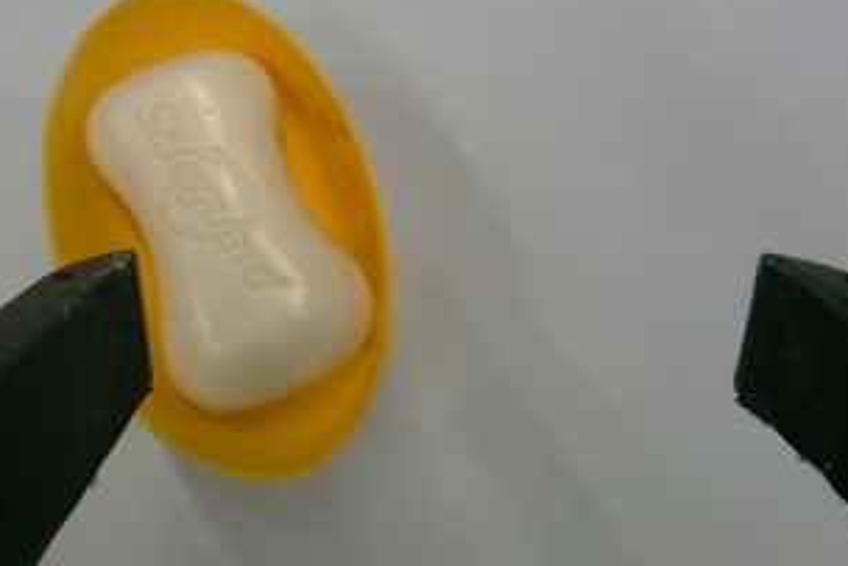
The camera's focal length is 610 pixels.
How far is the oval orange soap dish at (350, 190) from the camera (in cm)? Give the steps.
Real span ~ 12.4 cm
Edges: (106, 13), (339, 442)
Span in pixels = sqrt((339 - 106)**2 + (442 - 13)**2) = 488 px
Distance = focal length * real span / span in pixels = 610 * 12.4 / 488 = 15.5 cm
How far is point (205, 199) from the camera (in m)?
0.142
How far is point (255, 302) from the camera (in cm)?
13.7
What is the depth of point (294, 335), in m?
0.137
